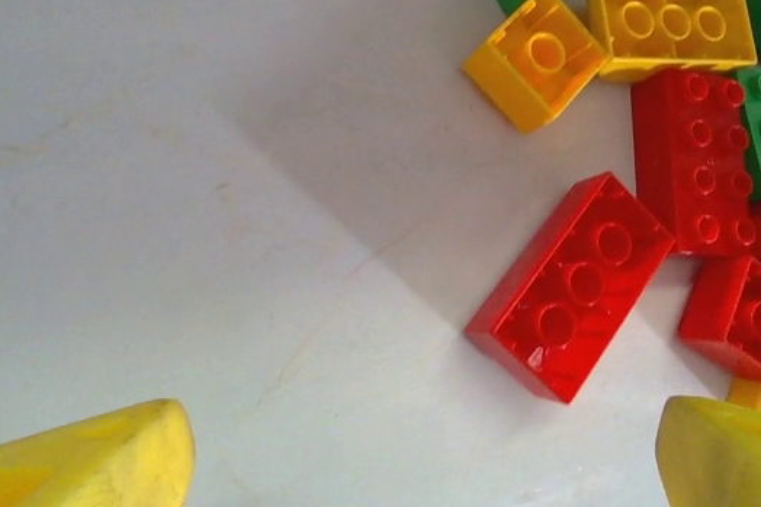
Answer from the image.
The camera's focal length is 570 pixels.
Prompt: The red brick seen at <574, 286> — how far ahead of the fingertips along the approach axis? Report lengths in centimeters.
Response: That'd be 7.5 cm.

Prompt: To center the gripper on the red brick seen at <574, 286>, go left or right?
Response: The red brick seen at <574, 286>? right.

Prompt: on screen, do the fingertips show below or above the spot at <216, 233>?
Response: The fingertips appear below the spot at <216, 233> in the picture.

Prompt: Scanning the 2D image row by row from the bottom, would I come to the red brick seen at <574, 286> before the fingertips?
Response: No.

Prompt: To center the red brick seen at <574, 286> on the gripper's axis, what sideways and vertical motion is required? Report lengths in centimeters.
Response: You'd move 4.5 cm right and 2.0 cm down.

